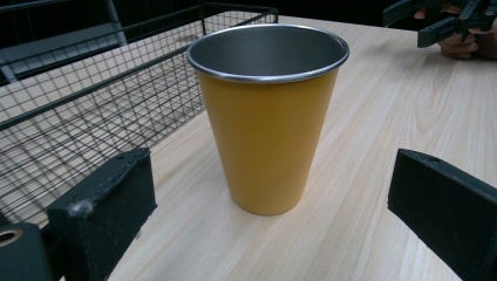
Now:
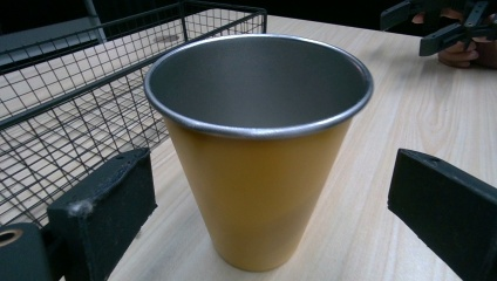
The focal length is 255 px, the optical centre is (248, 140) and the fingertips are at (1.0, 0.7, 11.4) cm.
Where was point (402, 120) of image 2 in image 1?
[400, 104]
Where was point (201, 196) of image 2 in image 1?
[222, 142]
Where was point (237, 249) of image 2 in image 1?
[250, 199]
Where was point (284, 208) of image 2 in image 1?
[288, 155]
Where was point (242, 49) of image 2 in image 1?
[255, 36]
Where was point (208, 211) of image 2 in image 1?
[227, 159]
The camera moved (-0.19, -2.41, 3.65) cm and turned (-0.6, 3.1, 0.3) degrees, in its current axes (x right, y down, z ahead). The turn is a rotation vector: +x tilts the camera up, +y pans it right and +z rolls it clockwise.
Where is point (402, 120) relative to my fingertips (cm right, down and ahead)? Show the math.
Match in image 1: (400, 104)
Lens distortion: small
With the camera's turn undone = (400, 104) rotated by (0.6, -3.1, -0.3) degrees = (382, 102)
Disparity in x = 382 - 402 = -20 px
Pixels from centre = 382 - 248 = 134 px
Depth = (focal length * move right - pixels from centre * move ahead) / disparity = (255 * (-0.19) - 134 * 3.65) / (-20) = (-48.45 - 489.1) / (-20) = -537.55 / (-20) = 26.9 cm
Right of the camera: about 16.4 cm
Down from the camera: about -2.2 cm
Offset = (right, down, depth) - fingertips = (16.4, -2.2, 26.9) - (1.0, 0.7, 11.4) = (15.4, -2.9, 15.5) cm
Would the fingertips close on that exact spot? no
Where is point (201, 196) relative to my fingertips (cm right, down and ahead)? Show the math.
Match in image 1: (222, 142)
Lens distortion: small
With the camera's turn undone = (222, 142) rotated by (0.6, -3.1, -0.3) degrees = (208, 140)
Disparity in y = 140 - 196 = -56 px
Pixels from centre = 140 - 140 = 0 px
Depth = (focal length * move down - pixels from centre * move ahead) / disparity = (255 * (-2.41) - 0 * 3.65) / (-56) = (-614.55 - 0) / (-56) = -614.55 / (-56) = 11.0 cm
Right of the camera = (x - centre x) * depth / focal length = (201 - 248) * 11.0 / 255 = -2.0 cm
Down from the camera = (y - centre y) * depth / focal length = (196 - 140) * 11.0 / 255 = 2.4 cm
Offset = (right, down, depth) - fingertips = (-2.0, 2.4, 11.0) - (1.0, 0.7, 11.4) = (-3.0, 1.7, -0.4) cm
Would the fingertips close on that exact spot? maybe
